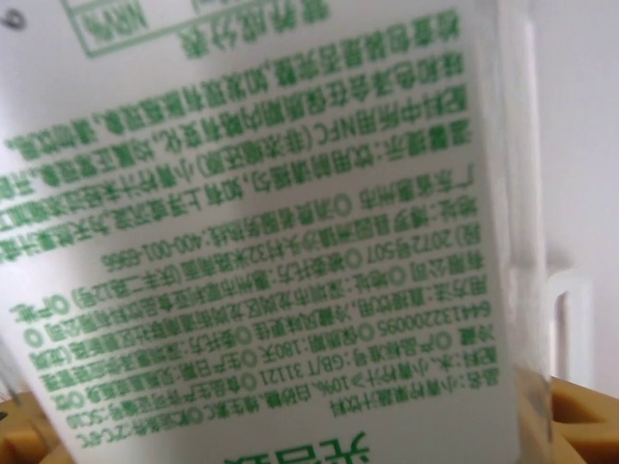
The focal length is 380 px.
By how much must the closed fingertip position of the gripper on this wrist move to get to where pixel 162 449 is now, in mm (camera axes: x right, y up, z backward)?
(-21, 4, 41)

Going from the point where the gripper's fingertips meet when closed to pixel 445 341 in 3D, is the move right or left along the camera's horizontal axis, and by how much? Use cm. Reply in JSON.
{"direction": "right", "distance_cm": 1.8}

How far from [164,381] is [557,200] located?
60.6 centimetres

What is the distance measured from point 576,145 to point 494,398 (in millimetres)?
568

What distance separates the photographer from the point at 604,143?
47.3 centimetres

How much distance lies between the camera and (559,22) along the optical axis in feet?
1.606

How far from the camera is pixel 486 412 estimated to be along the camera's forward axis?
0.053 meters

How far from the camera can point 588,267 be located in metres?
0.515

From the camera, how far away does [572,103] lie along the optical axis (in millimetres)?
493

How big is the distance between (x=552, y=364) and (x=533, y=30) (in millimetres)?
436

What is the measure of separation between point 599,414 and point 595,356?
604mm

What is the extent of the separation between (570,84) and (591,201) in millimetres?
155

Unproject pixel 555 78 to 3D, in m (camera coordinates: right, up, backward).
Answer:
(0.327, 0.204, -0.504)

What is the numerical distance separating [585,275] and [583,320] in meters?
0.057

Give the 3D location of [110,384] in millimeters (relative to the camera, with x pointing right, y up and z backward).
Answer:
(-26, -20, -50)

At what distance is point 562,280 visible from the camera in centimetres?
45.5

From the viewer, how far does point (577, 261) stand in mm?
523

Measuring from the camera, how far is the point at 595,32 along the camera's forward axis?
1.515 ft

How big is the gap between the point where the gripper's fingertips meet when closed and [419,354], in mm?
47

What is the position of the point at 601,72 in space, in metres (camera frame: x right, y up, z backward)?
(0.356, 0.195, -0.463)

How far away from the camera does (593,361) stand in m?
0.532
